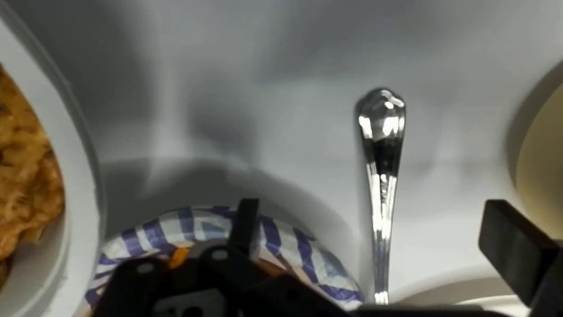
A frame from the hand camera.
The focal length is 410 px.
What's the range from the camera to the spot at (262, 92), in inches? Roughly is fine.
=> 7 in.
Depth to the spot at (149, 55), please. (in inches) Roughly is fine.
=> 6 in.
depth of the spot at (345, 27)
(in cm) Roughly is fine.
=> 16 cm.
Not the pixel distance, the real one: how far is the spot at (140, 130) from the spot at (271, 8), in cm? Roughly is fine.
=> 7 cm.
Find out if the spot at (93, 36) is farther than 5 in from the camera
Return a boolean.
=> True
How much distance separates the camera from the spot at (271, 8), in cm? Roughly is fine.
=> 16 cm.
